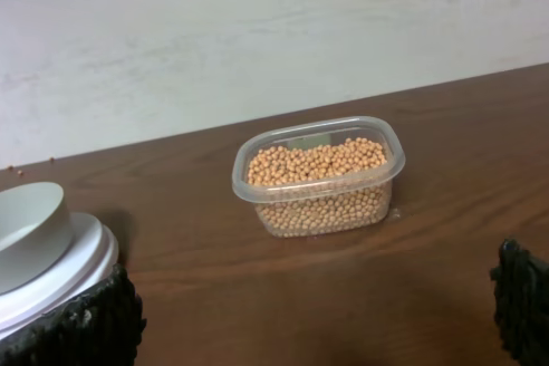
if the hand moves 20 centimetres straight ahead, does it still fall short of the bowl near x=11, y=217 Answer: Yep
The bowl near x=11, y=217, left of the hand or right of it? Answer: Left
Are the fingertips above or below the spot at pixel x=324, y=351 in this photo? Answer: Above
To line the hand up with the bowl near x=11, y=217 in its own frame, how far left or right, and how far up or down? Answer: Left: 30.3 centimetres, down: 13.2 centimetres
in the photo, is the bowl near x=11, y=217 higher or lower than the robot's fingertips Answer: Higher
